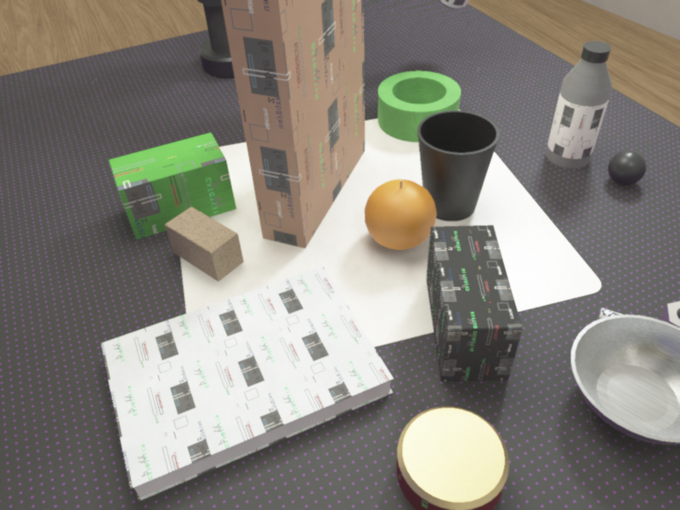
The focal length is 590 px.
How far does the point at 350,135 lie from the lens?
738 mm

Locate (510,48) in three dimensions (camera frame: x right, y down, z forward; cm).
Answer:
(29.2, -35.4, 101.9)

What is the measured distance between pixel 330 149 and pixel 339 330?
226mm

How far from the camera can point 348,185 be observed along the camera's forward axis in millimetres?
759

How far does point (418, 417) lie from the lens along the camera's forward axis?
478mm

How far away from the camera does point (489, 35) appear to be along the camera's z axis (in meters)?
1.061

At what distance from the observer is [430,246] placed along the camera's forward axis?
1.930ft

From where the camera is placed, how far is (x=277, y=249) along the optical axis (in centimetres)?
67.8

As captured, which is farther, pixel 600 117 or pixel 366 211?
pixel 600 117

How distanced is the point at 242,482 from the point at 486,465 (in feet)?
0.636

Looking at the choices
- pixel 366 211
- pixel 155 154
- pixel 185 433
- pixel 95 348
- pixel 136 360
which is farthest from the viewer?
pixel 155 154

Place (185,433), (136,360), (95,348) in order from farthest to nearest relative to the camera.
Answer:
(95,348) > (136,360) > (185,433)

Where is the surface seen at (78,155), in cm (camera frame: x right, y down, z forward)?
(-36.7, -13.9, 83.3)

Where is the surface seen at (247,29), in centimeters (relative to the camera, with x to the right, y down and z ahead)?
(-7.9, -19.5, 51.2)

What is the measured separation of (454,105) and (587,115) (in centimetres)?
17.4

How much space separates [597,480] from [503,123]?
1.735ft

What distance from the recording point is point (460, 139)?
0.700m

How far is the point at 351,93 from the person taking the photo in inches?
27.75

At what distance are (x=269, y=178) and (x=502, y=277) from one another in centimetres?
25.8

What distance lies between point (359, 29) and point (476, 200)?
0.781 ft

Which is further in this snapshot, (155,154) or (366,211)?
(155,154)

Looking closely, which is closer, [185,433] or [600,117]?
[185,433]

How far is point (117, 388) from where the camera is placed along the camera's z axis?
52.3 cm
